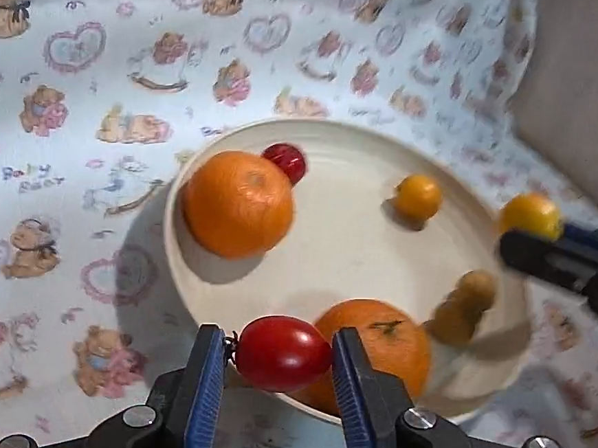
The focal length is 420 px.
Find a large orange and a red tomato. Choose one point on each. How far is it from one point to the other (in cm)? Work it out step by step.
Large orange: pixel (239, 202), depth ~ 17.6 cm
Red tomato: pixel (284, 354), depth ~ 11.4 cm
Gap across the image ~ 4.9 cm
Depth gap = 17.6 - 11.4 = 6.2 cm
Distance = sqrt(gap across the image**2 + depth gap**2) = sqrt(4.9**2 + 6.2**2) = 7.9 cm
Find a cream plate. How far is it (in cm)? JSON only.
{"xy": [342, 249], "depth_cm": 22.0}
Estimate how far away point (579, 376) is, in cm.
19.7
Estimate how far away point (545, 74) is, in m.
0.38
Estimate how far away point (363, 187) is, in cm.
26.0
